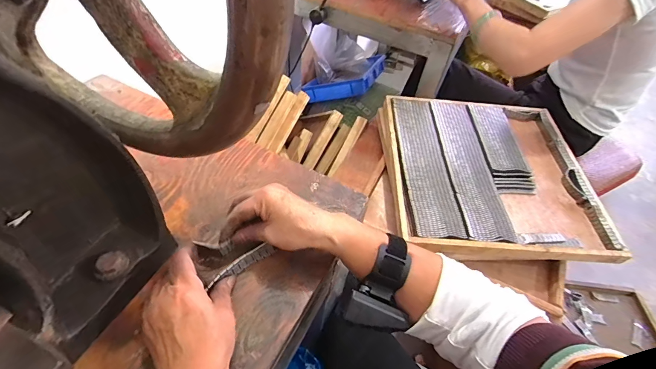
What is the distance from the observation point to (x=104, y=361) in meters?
0.304

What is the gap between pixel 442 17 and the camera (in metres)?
0.854

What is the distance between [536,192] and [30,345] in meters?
0.774

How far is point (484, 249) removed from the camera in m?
0.576

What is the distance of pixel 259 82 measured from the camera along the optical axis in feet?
0.662

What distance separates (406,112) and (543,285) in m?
0.442

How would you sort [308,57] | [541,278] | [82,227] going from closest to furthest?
1. [82,227]
2. [541,278]
3. [308,57]

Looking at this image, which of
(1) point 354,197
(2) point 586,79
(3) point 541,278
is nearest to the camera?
(1) point 354,197

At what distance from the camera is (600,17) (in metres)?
0.644

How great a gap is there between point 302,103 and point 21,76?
60.7 centimetres

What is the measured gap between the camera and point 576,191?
0.688m

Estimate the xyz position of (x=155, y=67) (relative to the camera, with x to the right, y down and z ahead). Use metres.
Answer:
(-0.119, -0.081, 0.234)

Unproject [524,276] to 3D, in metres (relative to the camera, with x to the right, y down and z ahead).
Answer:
(0.365, 0.171, 0.627)

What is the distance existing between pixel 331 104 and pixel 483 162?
2.413 feet

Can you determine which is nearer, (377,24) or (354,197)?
(354,197)

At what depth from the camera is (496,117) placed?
80.6 cm

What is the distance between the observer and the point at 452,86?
3.067ft

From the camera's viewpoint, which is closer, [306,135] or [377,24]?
[377,24]

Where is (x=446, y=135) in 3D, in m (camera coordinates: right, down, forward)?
(0.261, -0.107, 0.744)

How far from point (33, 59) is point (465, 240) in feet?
1.990

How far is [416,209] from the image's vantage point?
23.88 inches

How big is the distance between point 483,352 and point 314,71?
3.878 ft

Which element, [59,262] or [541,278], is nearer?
[59,262]
